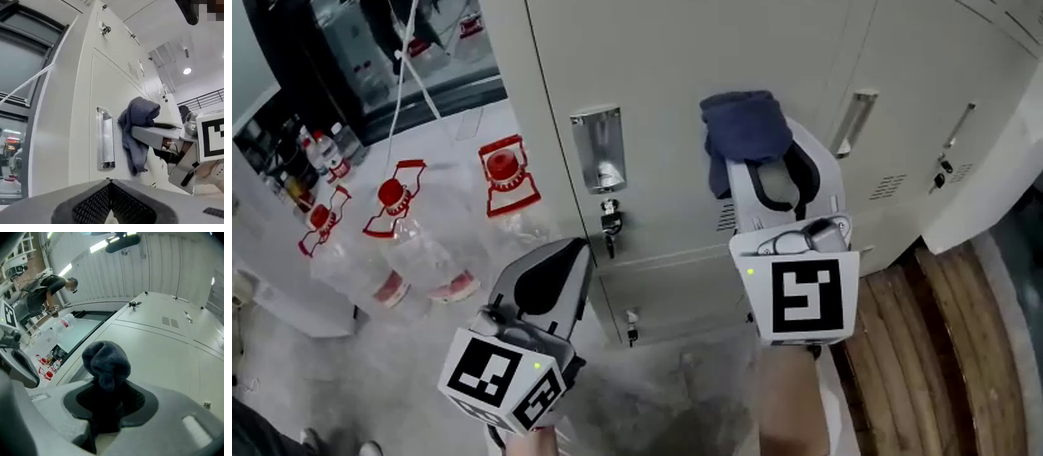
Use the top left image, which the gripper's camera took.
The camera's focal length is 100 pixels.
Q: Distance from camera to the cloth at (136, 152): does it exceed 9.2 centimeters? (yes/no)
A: yes
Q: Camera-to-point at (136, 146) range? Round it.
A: 20 centimeters
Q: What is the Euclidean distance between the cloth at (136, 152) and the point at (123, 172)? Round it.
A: 5 centimeters
